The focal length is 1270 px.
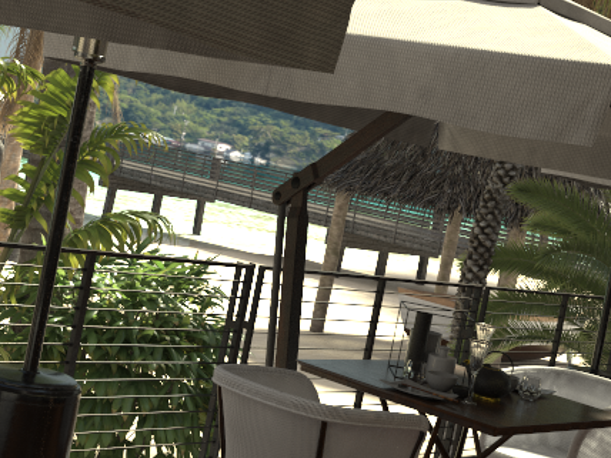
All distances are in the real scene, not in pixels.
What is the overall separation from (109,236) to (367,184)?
45.1 ft

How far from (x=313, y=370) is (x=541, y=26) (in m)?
1.61

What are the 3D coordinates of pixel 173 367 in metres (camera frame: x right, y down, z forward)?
(-1.11, 1.17, 10.90)

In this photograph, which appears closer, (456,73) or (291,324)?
(456,73)

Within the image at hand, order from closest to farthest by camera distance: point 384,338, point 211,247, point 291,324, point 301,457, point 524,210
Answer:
point 301,457 → point 291,324 → point 524,210 → point 384,338 → point 211,247

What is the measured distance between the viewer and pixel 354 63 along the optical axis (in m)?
3.64

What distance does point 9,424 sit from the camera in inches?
143

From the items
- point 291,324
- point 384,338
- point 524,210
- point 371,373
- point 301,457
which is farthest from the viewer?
point 384,338

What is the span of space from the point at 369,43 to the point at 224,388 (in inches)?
47.4

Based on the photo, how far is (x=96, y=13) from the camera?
2829mm

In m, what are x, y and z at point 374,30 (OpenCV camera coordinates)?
(0.20, -0.59, 3.73)

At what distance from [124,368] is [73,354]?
6.19 meters

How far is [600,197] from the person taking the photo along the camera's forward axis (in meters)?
23.6

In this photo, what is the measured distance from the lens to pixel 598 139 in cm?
577

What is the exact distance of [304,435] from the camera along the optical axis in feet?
12.7

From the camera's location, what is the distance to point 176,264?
11595mm

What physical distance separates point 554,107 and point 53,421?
167 cm

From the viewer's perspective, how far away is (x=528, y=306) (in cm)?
1337

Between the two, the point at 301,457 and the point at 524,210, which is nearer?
the point at 301,457

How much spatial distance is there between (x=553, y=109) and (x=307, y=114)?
2.63 m

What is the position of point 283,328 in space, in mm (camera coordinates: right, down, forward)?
(-89, 416, 5323)

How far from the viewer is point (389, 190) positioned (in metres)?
23.4

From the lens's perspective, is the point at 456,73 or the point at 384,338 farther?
the point at 384,338
